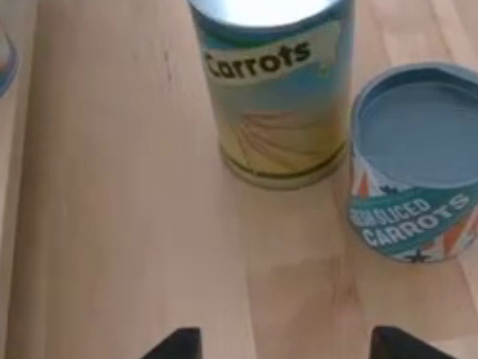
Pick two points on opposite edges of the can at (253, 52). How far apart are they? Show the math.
True size ~ 6.1 cm
Endpoints: (200, 52), (350, 52)
Size in the image = 350 - 200 = 150 px
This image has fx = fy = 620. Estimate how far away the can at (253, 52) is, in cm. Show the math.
Distance = focal length * true size / size in the image = 620 * 6.1 / 150 = 25.2 cm
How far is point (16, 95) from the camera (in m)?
0.298
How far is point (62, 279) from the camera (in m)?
0.297
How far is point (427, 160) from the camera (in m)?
0.247
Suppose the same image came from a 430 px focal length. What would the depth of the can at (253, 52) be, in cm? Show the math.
Distance = focal length * true size / size in the image = 430 * 6.1 / 150 = 17.5 cm
